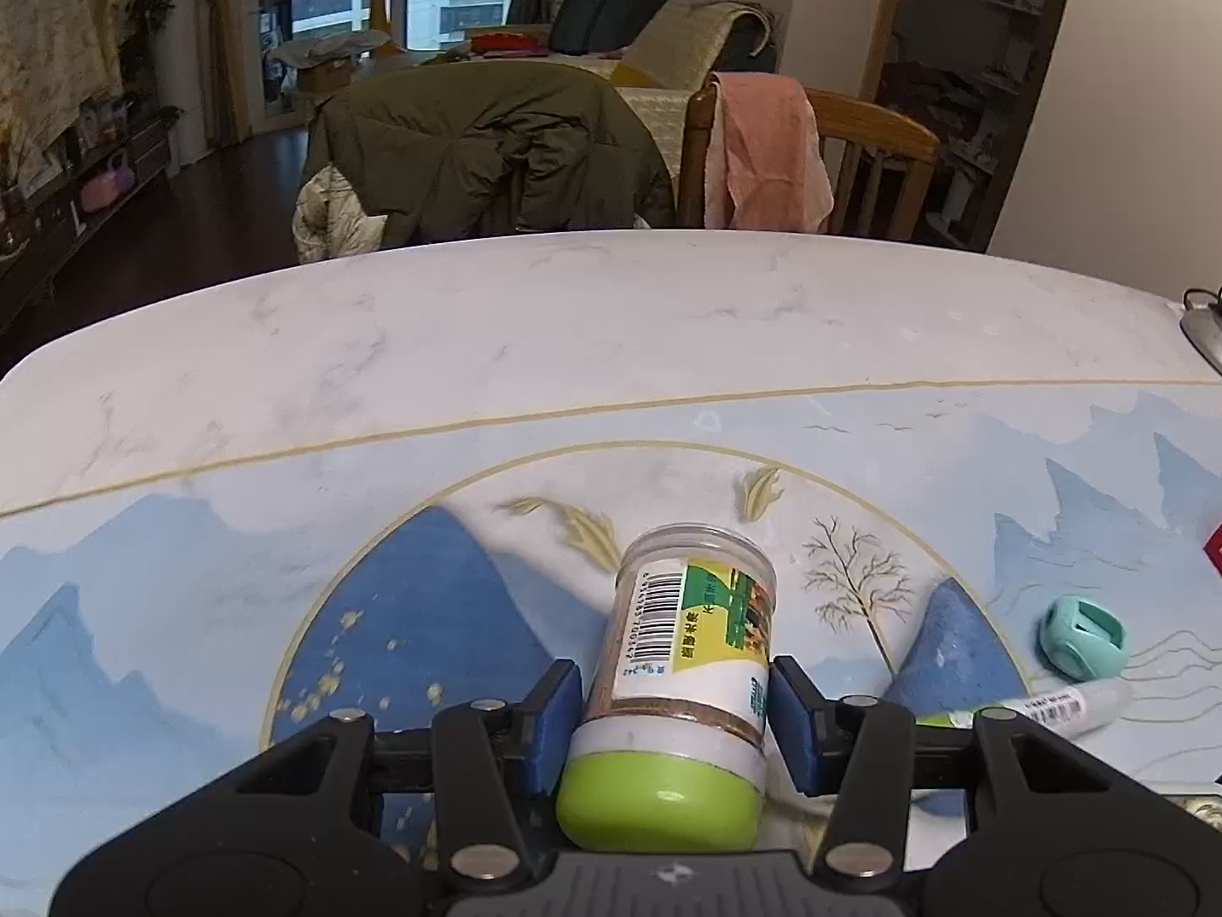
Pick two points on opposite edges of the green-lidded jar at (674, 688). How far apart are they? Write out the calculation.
Actual size ≈ 3.8 cm
Edges: (593, 683), (765, 694)
Size in pixels = sqrt((765 - 593)^2 + (694 - 683)^2) = 172 px
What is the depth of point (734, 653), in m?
0.138
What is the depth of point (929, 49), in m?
3.173
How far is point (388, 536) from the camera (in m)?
0.207
